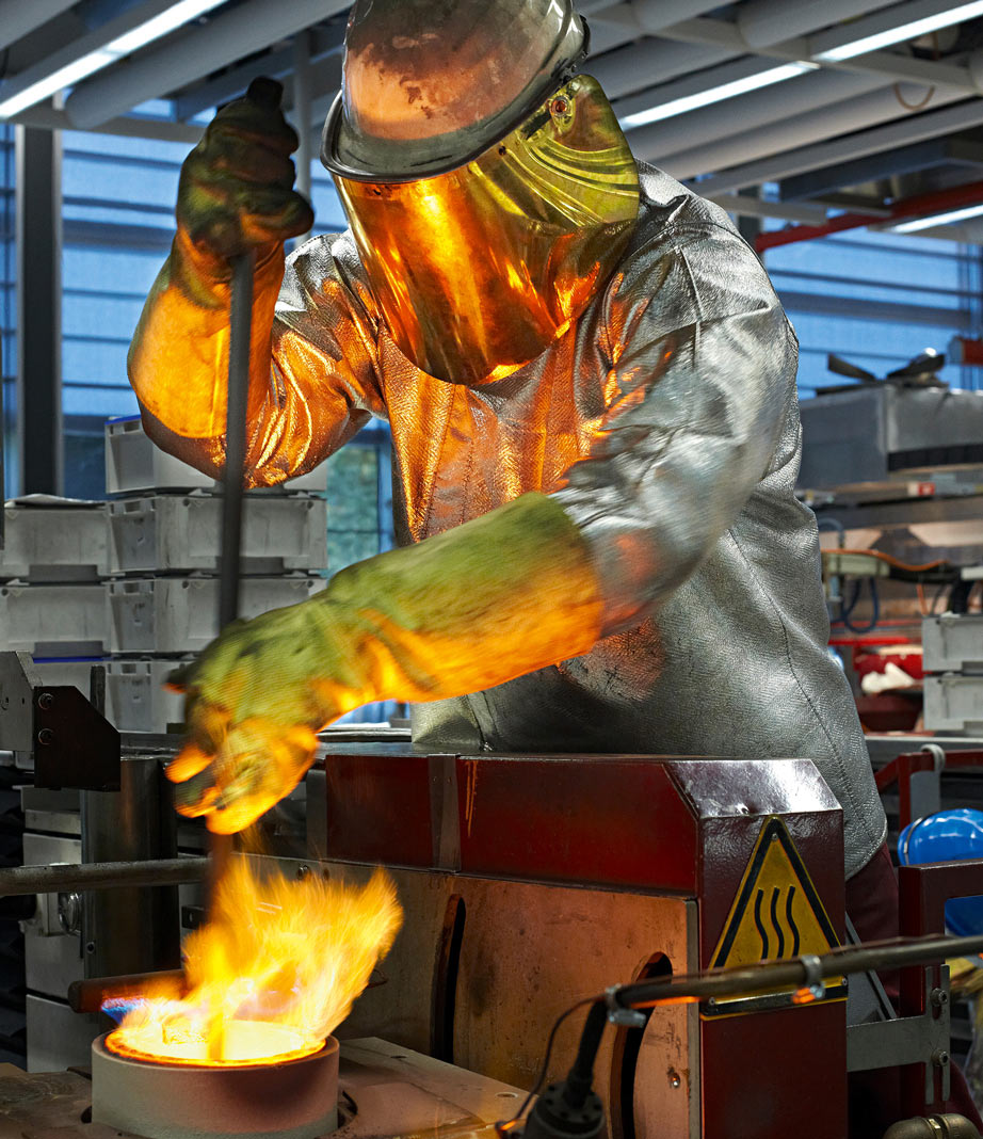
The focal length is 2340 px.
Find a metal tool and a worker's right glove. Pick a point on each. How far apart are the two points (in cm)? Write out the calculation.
Metal tool: at (237, 458), depth ≈ 229.6 cm
Worker's right glove: at (200, 269), depth ≈ 250.6 cm
Difference in the image plane ≈ 22.1 cm
Depth difference = 250.6 − 229.6 = 21.0 cm
Straight-line distance = √(difference in the image plane² + depth difference²) = √(22.1² + 21.0²) = 30.5 cm
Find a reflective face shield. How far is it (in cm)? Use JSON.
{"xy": [501, 239], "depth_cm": 243.7}
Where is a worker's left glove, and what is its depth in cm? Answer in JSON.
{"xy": [383, 651], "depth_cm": 208.1}
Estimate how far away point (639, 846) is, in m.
2.195
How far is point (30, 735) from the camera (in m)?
2.699
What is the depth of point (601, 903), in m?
2.231
